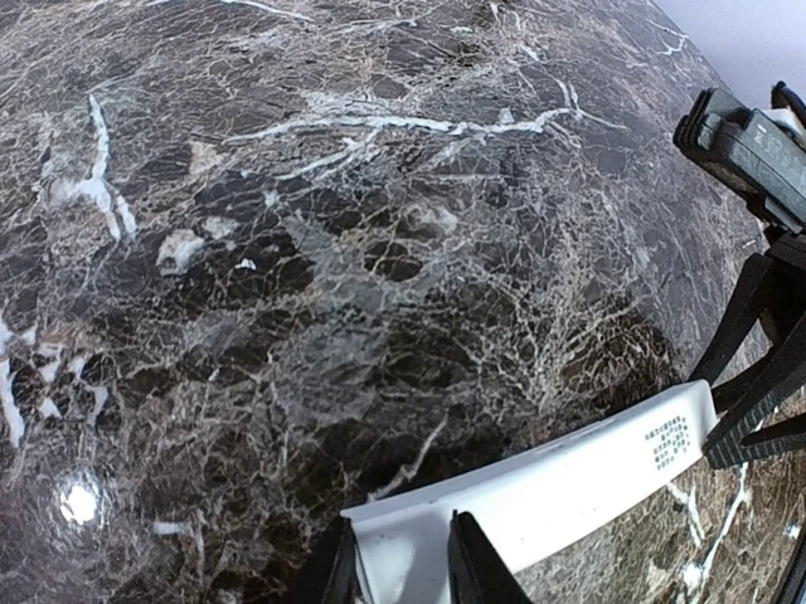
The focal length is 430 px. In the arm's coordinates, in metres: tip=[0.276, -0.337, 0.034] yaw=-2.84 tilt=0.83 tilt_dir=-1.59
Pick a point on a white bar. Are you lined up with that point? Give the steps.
White bar: pixel (538, 500)
Going straight down, the gripper lands at: (402, 532)
Error right in the image ≈ 0.040 m
Error up in the image ≈ 0.004 m
Image right, in the arm's axes = (cos(yaw), sin(yaw)) = (cos(-2.84), sin(-2.84)) = (-0.955, -0.297)
Image up, in the arm's axes = (-sin(yaw), cos(yaw)) = (0.297, -0.955)
Move = error right × image right + error up × image up = 0.040 × (-0.955, -0.297) + 0.004 × (0.297, -0.955) = (-0.037, -0.016) m
Target = tip + move = (0.276, -0.337) + (-0.037, -0.016) = (0.239, -0.353) m
Distance to move = √((-0.037)² + (-0.016)²) = 0.040 m
Lined up (within 0.02 m)? 0.040 ≥ 0.02, so no
